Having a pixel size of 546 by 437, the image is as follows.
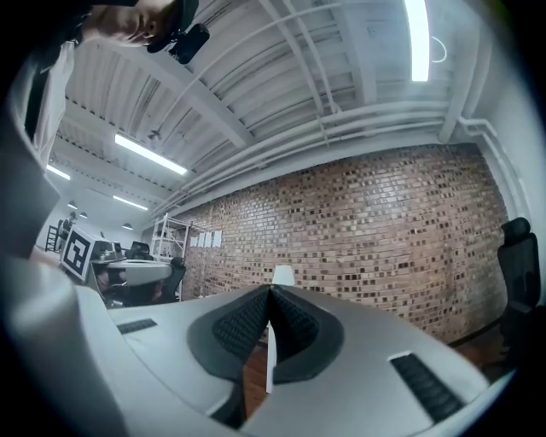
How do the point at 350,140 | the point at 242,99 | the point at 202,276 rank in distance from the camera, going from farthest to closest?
1. the point at 202,276
2. the point at 350,140
3. the point at 242,99

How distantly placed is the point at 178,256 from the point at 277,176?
9.515ft

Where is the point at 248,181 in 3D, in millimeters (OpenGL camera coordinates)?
(-405, 600, -2070)

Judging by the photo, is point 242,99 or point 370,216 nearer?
point 370,216

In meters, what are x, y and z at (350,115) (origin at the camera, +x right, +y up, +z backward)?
(0.791, 1.044, -0.989)

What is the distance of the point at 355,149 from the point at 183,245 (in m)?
3.62

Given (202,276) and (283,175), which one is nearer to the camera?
(283,175)

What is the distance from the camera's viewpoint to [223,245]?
1977 mm

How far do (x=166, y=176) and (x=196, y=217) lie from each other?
1276mm

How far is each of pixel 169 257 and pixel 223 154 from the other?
98.36 inches

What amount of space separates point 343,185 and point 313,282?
3.611ft

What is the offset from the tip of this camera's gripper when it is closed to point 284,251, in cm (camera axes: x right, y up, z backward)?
(14.1, -34.3, -134.8)

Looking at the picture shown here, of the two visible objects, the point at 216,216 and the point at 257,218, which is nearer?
the point at 257,218

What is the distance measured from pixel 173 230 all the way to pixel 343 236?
370.4 centimetres

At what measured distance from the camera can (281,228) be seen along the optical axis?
5.127 ft

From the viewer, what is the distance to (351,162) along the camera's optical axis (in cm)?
133.9

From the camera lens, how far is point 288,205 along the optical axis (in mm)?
1601

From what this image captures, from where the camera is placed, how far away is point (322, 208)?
1376mm

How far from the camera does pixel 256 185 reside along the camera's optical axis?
78.39 inches

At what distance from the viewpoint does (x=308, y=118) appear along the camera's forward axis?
4.666ft

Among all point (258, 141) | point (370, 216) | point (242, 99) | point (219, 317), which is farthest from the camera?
point (258, 141)

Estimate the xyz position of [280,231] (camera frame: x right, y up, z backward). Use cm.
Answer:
(8.9, -17.6, -155.4)

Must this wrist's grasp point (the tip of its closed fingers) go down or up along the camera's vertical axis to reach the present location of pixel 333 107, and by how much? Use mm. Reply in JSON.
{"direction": "up", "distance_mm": 1181}

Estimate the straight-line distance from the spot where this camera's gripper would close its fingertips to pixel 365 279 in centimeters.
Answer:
132.8

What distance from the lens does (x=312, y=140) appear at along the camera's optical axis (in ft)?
4.69

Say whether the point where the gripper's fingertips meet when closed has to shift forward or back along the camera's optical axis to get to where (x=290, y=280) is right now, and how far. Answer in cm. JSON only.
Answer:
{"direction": "forward", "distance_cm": 96.8}

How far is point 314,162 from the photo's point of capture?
61.77 inches
